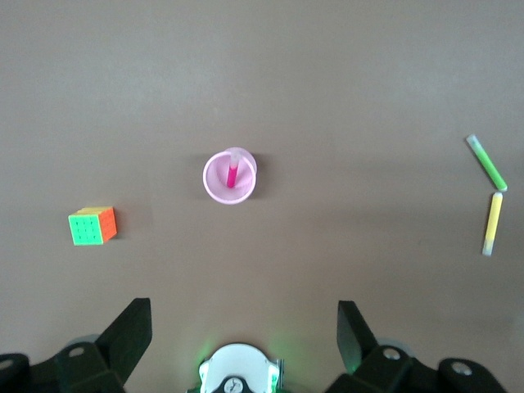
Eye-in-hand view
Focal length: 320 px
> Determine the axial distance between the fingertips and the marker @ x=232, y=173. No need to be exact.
17in.
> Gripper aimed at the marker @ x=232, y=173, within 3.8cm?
No.
